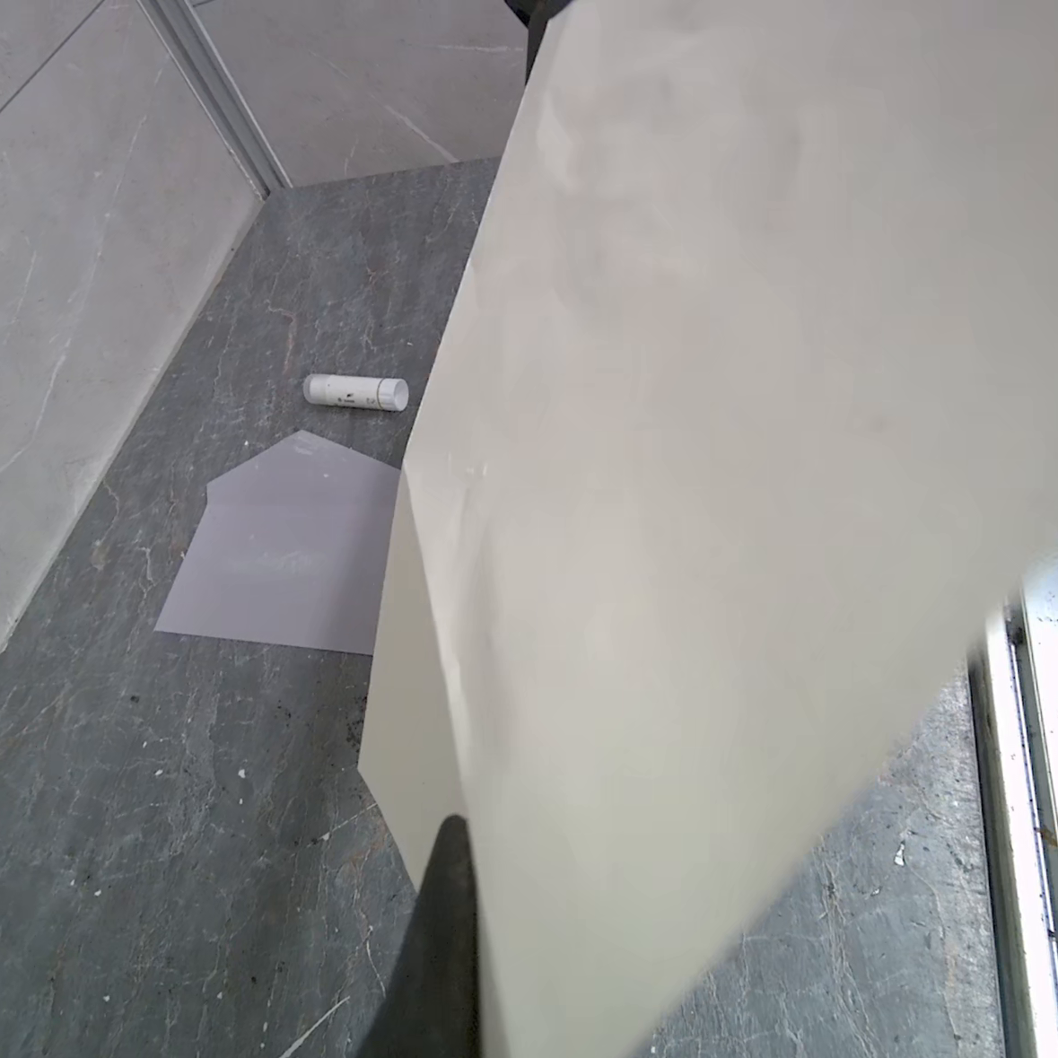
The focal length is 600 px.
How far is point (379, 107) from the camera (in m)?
0.718
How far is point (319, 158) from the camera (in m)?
0.789
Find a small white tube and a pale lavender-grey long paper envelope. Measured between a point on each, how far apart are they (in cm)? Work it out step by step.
Small white tube: at (339, 390), depth ≈ 53.0 cm
Pale lavender-grey long paper envelope: at (279, 577), depth ≈ 47.5 cm
Offset across the image ≈ 15.2 cm
Depth offset = 53.0 − 47.5 = 5.5 cm
Distance = √(offset across the image² + depth offset²) = √(15.2² + 5.5²) = 16.2 cm
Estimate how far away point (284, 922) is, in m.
0.351
